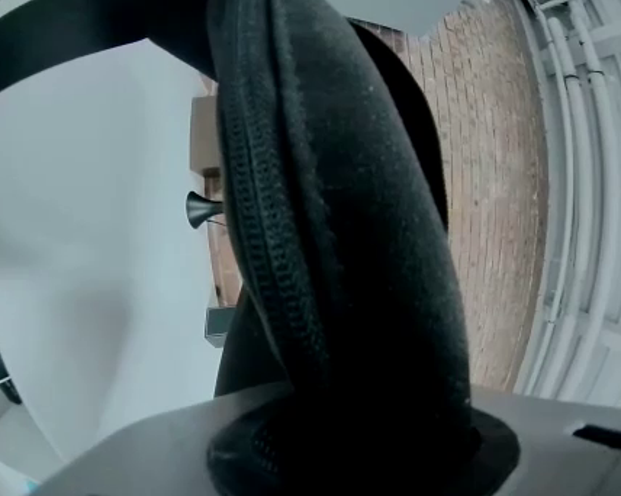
- the point at (334, 274) depth: 68 mm.
- depth order the point at (184, 385) vs the point at (446, 312) - farther: The point at (184, 385).
- further back: the point at (322, 224) or the point at (554, 261): The point at (554, 261).
- farthest of the point at (482, 277) and the point at (309, 266): The point at (482, 277).
- range the point at (309, 266) to the point at (184, 385): 486 mm.
